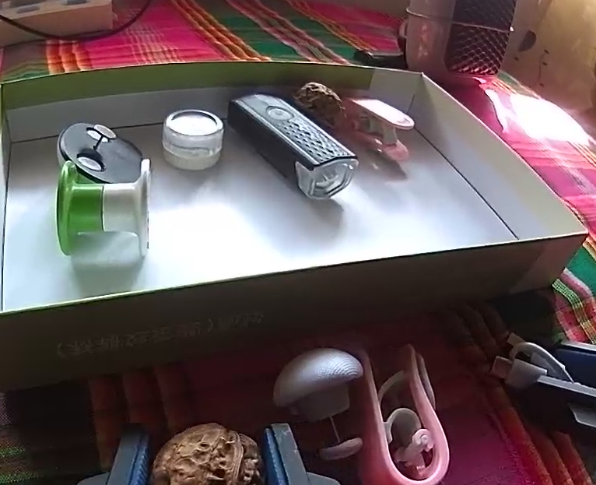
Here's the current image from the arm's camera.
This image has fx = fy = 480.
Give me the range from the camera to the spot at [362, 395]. Roughly 127 mm from the viewpoint.
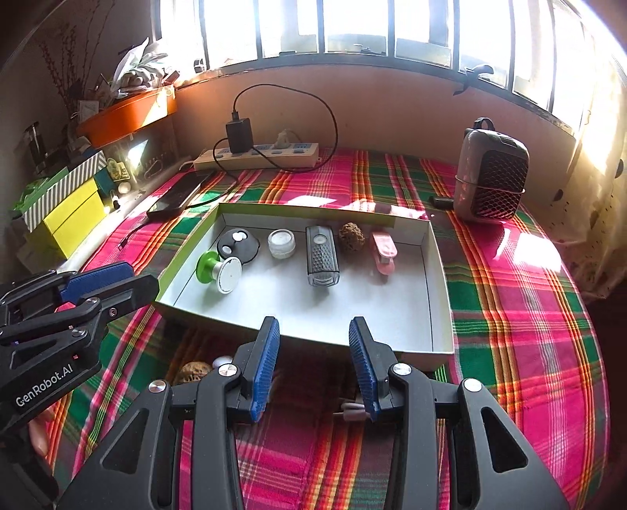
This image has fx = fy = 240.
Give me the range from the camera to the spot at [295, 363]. Roughly 169 mm from the viewpoint.
